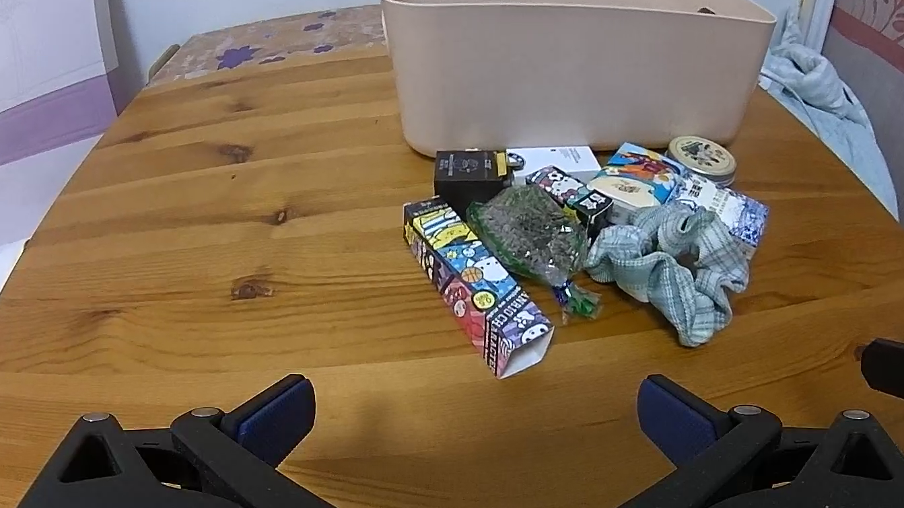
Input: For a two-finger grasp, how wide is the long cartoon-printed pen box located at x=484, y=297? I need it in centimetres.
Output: 3.4 cm
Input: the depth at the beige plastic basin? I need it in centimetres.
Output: 28.2 cm
